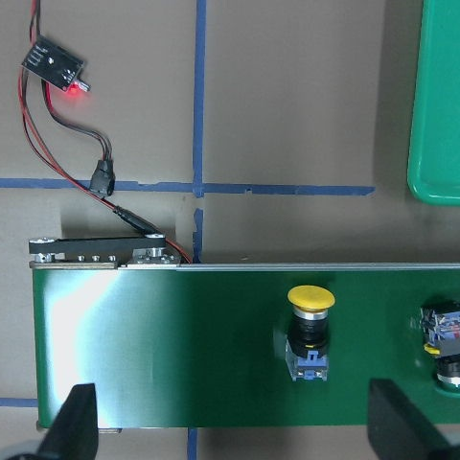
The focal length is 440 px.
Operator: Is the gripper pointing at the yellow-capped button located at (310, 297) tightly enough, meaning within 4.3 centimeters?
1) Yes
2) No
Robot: 2) No
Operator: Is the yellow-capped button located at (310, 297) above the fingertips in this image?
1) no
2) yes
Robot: 2) yes
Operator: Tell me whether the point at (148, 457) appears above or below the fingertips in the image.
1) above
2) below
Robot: 2) below
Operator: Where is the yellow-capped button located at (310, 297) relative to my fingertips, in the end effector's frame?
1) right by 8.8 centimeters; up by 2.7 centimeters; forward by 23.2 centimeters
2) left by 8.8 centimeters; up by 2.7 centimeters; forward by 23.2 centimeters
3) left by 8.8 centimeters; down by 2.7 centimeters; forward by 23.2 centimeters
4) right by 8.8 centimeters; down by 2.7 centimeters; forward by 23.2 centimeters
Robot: 4) right by 8.8 centimeters; down by 2.7 centimeters; forward by 23.2 centimeters
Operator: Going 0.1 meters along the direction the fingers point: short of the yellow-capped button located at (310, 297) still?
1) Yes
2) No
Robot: 1) Yes
